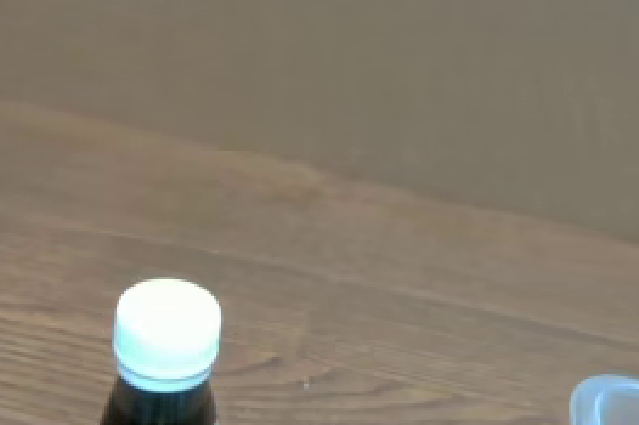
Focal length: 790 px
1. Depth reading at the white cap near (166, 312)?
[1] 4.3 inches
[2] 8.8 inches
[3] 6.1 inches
2
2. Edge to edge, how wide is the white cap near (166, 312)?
1.1 inches
